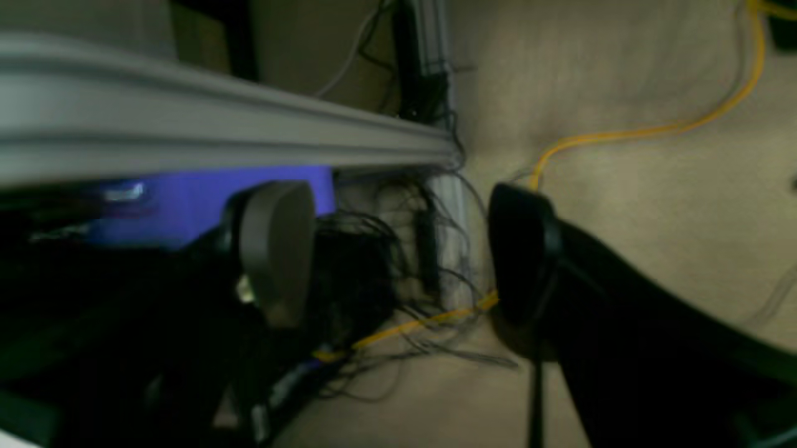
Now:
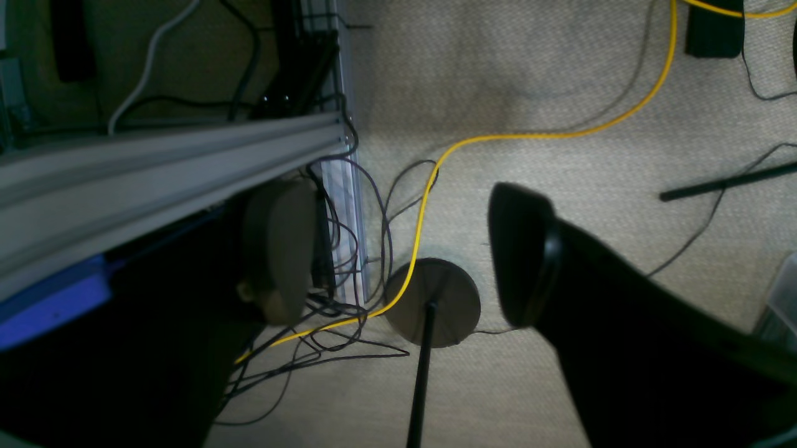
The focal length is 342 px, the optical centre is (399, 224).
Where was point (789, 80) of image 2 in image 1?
out of view
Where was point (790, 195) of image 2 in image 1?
out of view
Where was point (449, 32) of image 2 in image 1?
[544, 58]
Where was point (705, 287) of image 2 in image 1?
out of view
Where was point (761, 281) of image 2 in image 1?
out of view
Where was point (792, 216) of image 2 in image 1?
out of view
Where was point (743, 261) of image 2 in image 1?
out of view
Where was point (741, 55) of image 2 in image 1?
out of view
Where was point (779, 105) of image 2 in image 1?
out of view
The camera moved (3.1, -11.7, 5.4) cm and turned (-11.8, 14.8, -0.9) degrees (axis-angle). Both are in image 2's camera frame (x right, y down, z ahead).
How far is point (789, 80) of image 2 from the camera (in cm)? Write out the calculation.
In image 1: out of view, so can't triangulate
Estimated depth ≈ 47.9 cm
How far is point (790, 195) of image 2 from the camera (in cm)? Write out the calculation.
In image 1: out of view, so can't triangulate
Estimated depth ≈ 53.9 cm
